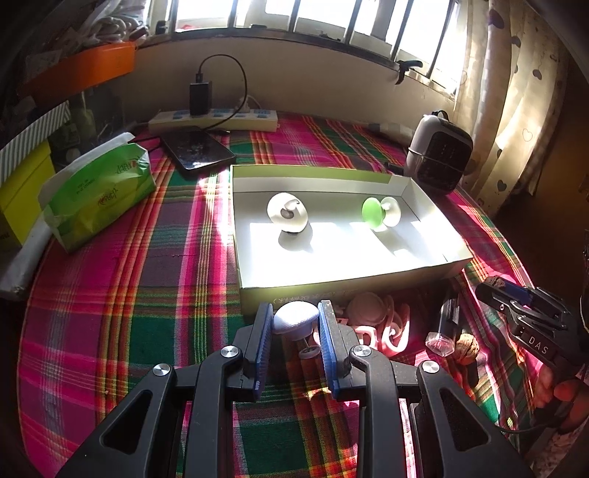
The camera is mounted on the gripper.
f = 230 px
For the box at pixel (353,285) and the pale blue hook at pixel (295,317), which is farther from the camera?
The box
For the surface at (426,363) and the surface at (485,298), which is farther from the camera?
The surface at (485,298)
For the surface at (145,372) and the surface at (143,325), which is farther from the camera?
The surface at (143,325)
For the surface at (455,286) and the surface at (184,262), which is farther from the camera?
The surface at (455,286)
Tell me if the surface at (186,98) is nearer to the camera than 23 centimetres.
No
